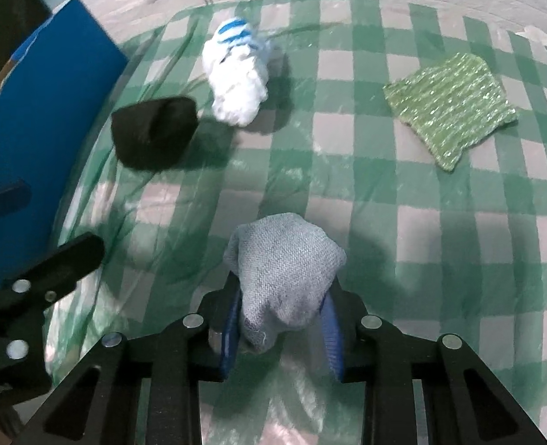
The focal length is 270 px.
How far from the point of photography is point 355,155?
0.17 metres

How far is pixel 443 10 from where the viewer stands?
0.17 meters

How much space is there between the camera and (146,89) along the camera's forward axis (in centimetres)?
21.0

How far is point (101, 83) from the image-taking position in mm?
218

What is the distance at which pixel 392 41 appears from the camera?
0.612 feet

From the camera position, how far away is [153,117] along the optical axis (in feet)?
0.47

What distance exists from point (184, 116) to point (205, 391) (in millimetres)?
163

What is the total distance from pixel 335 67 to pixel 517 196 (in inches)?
6.97

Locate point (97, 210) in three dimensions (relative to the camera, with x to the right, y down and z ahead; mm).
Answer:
(-137, -6, 181)

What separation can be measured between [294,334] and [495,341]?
0.13 meters

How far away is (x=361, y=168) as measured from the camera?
0.17 metres

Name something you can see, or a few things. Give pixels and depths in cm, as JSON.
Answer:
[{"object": "green knitted cloth", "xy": [449, 101], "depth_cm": 15.5}, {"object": "green checked table", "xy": [515, 234], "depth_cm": 13.2}]

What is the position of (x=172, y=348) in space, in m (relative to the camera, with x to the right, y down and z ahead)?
(-0.028, 0.036, 0.067)

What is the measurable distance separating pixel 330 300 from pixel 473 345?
0.362 ft

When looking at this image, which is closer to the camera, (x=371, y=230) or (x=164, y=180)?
(x=371, y=230)

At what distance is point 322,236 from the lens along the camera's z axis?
10.1 centimetres

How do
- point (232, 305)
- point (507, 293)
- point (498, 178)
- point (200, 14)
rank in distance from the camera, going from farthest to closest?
point (200, 14), point (498, 178), point (507, 293), point (232, 305)

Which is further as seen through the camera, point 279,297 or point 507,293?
point 507,293
